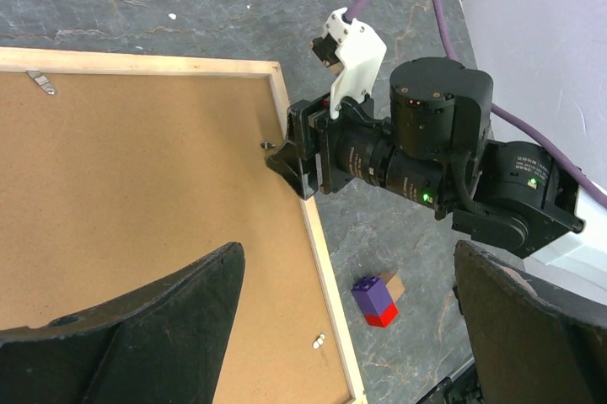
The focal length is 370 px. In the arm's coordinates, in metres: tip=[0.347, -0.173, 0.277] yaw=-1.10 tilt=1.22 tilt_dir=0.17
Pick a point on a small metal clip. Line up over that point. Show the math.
Small metal clip: pixel (34, 75)
Going straight down, the gripper lands at: (178, 273)
Gap right in the picture ≈ -0.127 m
Gap up in the picture ≈ 0.157 m
Picture right, in the arm's axes = (cos(yaw), sin(yaw)) = (cos(-1.10), sin(-1.10)) = (0.454, -0.891)
Picture up, in the arm's axes = (-sin(yaw), cos(yaw)) = (0.891, 0.454)
Move = gap right × picture right + gap up × picture up = -0.127 × (0.454, -0.891) + 0.157 × (0.891, 0.454) = (0.082, 0.184) m
Target = tip + move = (0.347, -0.173) + (0.082, 0.184) = (0.429, 0.011) m
Length of the move = √(0.082² + 0.184²) = 0.201 m
Already lined up (within 0.02 m)? 0.201 ≥ 0.02, so no
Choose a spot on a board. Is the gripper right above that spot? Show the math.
Board: pixel (134, 183)
Going straight down, the gripper lands at: (178, 273)
Gap right in the picture ≈ -0.046 m
Gap up in the picture ≈ 0.079 m
Picture right, in the arm's axes = (cos(yaw), sin(yaw)) = (cos(-1.10), sin(-1.10)) = (0.454, -0.891)
Picture up, in the arm's axes = (-sin(yaw), cos(yaw)) = (0.891, 0.454)
Move = gap right × picture right + gap up × picture up = -0.046 × (0.454, -0.891) + 0.079 × (0.891, 0.454) = (0.050, 0.077) m
Target = tip + move = (0.347, -0.173) + (0.050, 0.077) = (0.397, -0.096) m
Length of the move = √(0.050² + 0.077²) = 0.092 m
Lined up (within 0.02 m)? 0.092 ≥ 0.02, so no
